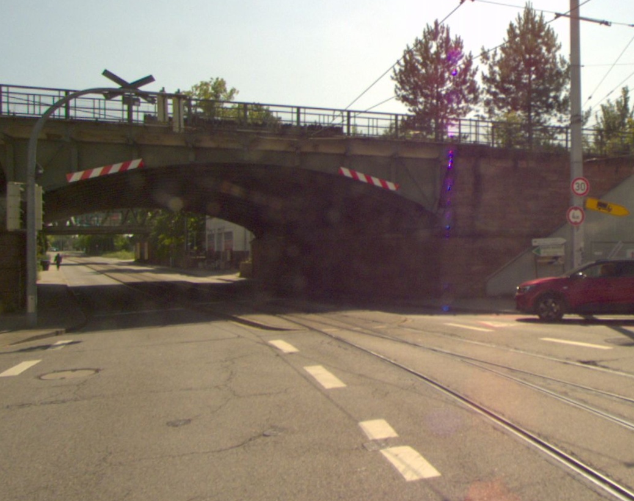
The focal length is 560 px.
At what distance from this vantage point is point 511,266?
20.1 metres

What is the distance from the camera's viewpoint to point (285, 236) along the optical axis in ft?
121

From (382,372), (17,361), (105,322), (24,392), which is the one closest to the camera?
(382,372)

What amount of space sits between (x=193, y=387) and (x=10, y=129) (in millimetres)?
14569

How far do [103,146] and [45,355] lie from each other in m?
9.83

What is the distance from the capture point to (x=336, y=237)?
29.1 metres

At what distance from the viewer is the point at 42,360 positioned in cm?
1164

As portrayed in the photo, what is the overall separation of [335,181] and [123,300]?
10.5 m

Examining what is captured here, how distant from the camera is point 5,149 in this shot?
1990 centimetres

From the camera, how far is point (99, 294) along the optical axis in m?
31.0

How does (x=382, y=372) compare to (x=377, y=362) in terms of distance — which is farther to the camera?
(x=377, y=362)

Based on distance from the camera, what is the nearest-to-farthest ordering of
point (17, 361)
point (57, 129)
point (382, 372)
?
point (382, 372), point (17, 361), point (57, 129)

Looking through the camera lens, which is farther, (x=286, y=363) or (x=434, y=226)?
(x=434, y=226)

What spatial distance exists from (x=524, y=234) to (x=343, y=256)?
10.7 metres

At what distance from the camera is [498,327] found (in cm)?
1255

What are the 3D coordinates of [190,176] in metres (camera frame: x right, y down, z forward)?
(-4.48, -2.83, 23.41)

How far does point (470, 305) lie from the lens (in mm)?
18972

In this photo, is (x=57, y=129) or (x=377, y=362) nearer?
(x=377, y=362)

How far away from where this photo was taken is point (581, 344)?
933cm

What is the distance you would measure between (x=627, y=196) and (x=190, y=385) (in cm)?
1927

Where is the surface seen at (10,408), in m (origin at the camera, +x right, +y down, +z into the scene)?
(-3.45, 1.89, 7.67)

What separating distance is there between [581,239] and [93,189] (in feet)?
61.2

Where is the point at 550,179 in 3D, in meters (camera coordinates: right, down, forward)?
(9.29, -2.83, 20.47)
